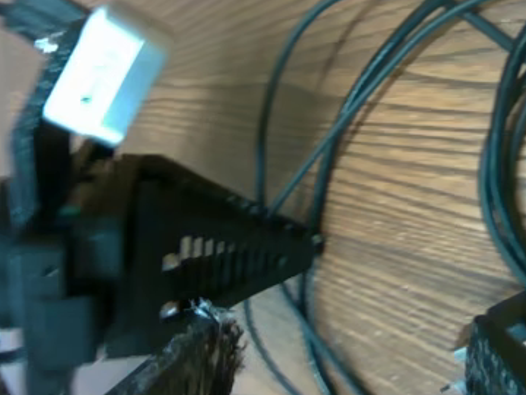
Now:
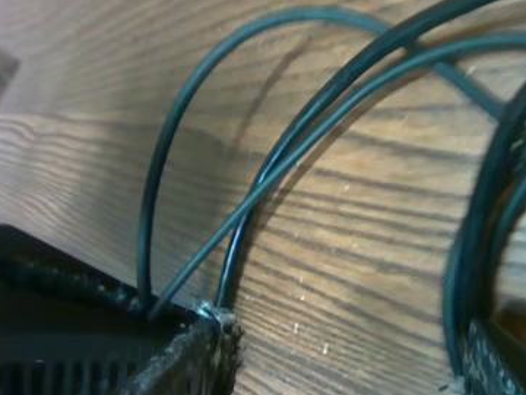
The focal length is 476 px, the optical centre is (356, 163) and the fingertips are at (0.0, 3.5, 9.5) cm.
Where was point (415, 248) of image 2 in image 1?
[467, 155]
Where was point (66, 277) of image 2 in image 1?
[207, 190]
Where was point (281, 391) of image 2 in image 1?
[367, 272]
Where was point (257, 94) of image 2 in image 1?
[330, 54]
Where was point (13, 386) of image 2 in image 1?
[189, 257]
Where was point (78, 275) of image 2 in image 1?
[214, 190]
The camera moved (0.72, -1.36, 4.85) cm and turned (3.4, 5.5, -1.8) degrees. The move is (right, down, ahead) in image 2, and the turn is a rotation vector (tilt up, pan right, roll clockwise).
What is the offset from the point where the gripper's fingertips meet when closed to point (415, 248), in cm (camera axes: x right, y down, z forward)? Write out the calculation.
Same point in image 1: (467, 155)
Lens distortion: small
With the camera's turn undone = (467, 155) rotated by (-3.4, -5.5, 1.8) degrees = (420, 186)
Shift in y = 186 - 248 = -62 px
Pixels from centre = 186 - 163 = 23 px
Depth = (focal length × move down - pixels from centre × move ahead) / shift = (476 × (-1.36) - 23 × 4.85) / (-62) = (-647.36 - 111.55) / (-62) = -758.91 / (-62) = 12.2 cm
Right of the camera = (x - centre x) × depth / focal length = (415 - 356) × 12.2 / 476 = 1.5 cm
Down from the camera = (y - centre y) × depth / focal length = (248 - 163) × 12.2 / 476 = 2.2 cm
From the fingertips = (right, down, depth) - fingertips = (1.5, 2.2, 12.2) - (0.0, 3.5, 9.5) = (1.5, -1.3, 2.7) cm
Would the fingertips close on that exact spot? no
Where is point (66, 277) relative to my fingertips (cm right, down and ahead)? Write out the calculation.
Same point in image 1: (207, 190)
Lens distortion: small
With the camera's turn undone = (207, 190) rotated by (-3.4, -5.5, 1.8) degrees = (153, 214)
Shift in x = 153 - 66 = 87 px
Pixels from centre = 153 - 356 = -203 px
Depth = (focal length × move right - pixels from centre × move ahead) / shift = (476 × 0.72 - (-203) × 4.85) / 87 = (342.72 - (-984.55)) / 87 = 1327.27 / 87 = 15.3 cm
Right of the camera = (x - centre x) × depth / focal length = (66 - 356) × 15.3 / 476 = -9.3 cm
Down from the camera = (y - centre y) × depth / focal length = (277 - 163) × 15.3 / 476 = 3.7 cm
From the fingertips = (right, down, depth) - fingertips = (-9.3, 3.7, 15.3) - (0.0, 3.5, 9.5) = (-9.3, 0.2, 5.8) cm
Would the fingertips close on that exact spot? no
